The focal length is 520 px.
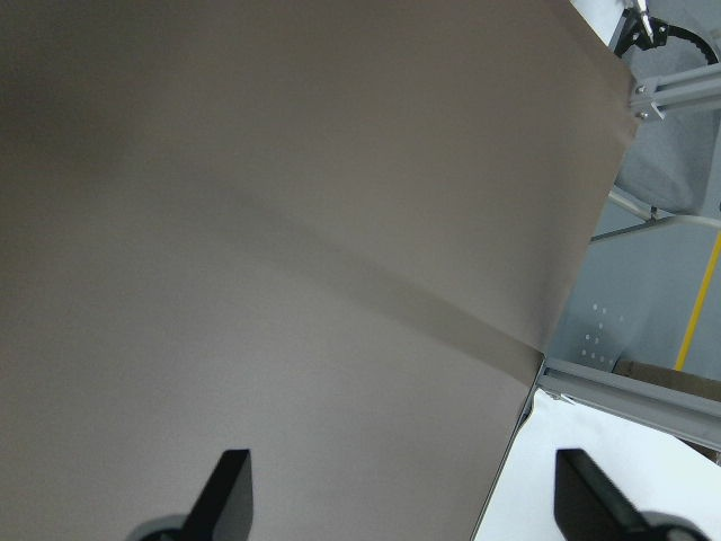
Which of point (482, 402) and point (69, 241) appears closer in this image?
point (69, 241)

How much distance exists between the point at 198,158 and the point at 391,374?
0.220 metres

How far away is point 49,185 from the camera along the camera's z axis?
306 millimetres

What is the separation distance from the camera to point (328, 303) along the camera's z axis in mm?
394

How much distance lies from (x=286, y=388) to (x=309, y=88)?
222 mm

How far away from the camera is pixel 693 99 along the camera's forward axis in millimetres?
511

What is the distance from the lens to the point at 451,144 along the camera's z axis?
45.2cm

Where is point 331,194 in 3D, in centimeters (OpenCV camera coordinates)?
(-2.3, -5.6, 39.5)

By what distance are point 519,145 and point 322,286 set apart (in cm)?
24.2

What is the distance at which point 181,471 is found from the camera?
341 mm

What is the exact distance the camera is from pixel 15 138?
29.8cm

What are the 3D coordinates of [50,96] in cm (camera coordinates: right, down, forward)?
(-18.4, -10.2, 30.7)

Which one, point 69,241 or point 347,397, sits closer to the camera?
point 69,241

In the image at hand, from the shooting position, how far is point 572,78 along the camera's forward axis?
0.529 m

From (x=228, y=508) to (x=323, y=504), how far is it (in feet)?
0.994

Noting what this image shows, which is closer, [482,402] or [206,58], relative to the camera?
[206,58]

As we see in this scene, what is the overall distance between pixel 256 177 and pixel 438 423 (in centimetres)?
25.4

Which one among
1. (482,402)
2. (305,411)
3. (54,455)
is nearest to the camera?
(54,455)

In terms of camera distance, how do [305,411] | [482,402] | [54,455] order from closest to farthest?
[54,455] → [305,411] → [482,402]

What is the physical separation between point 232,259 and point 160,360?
0.262ft

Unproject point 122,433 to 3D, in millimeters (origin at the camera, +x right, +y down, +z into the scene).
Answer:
(-149, 102, 323)

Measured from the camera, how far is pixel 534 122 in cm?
50.2

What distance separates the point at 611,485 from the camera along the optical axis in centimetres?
12.2
